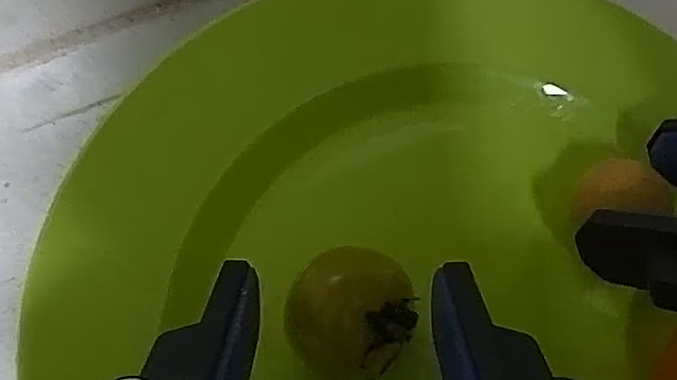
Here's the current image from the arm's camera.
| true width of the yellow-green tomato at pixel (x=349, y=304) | 26 mm |
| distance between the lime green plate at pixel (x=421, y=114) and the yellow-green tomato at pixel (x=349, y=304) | 70 mm |
